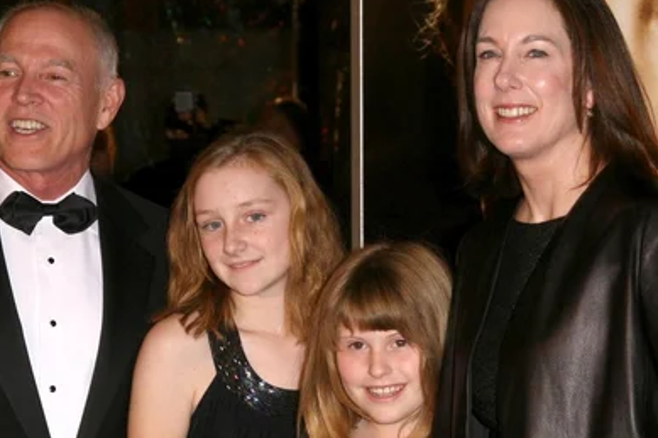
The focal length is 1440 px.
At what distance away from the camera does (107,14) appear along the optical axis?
4282mm

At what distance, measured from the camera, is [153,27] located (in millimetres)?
4282

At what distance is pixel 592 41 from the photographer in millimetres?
2246

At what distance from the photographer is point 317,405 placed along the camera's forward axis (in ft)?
8.90

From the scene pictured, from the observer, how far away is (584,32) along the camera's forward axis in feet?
7.38

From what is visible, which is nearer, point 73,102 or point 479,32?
point 479,32

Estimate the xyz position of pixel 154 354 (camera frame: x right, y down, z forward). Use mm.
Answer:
(-335, 260, 2751)

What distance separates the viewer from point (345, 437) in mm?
2723

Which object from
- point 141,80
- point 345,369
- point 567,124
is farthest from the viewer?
point 141,80

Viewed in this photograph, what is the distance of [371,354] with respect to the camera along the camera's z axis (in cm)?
272

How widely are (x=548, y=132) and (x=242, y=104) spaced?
6.83 ft

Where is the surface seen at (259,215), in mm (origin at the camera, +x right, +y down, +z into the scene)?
(-136, -7, 2828)

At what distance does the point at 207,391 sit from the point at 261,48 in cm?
169

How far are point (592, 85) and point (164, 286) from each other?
111 cm

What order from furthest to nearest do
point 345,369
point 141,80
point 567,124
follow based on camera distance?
point 141,80 → point 345,369 → point 567,124

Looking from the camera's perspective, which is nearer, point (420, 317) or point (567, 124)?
point (567, 124)

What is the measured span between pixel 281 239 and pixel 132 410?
44 cm

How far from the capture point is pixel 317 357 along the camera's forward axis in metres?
2.73

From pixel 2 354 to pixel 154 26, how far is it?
1750 mm

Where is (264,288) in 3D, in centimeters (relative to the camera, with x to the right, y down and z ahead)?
(-13, 14, 283)

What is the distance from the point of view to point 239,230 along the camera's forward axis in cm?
280

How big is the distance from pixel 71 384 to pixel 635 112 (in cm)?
123

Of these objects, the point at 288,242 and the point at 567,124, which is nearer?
the point at 567,124
